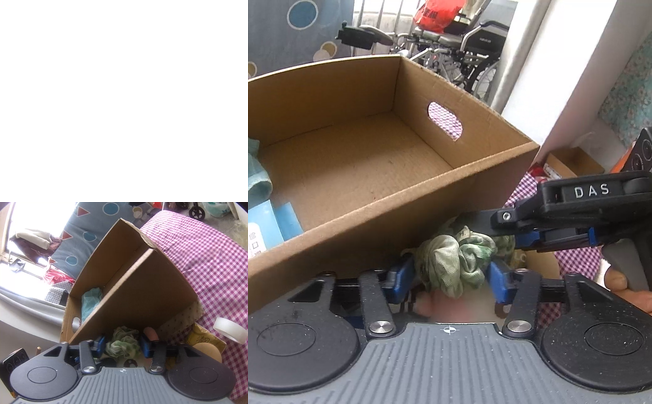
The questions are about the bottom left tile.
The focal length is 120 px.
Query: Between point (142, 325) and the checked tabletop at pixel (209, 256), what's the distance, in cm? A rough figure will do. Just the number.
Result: 17
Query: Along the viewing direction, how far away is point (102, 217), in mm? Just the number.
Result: 1162
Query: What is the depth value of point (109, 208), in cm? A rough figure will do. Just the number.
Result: 107
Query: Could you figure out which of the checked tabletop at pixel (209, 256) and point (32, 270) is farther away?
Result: point (32, 270)
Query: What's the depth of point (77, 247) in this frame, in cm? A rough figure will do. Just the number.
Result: 149
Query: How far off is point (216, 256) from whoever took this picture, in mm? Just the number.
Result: 139
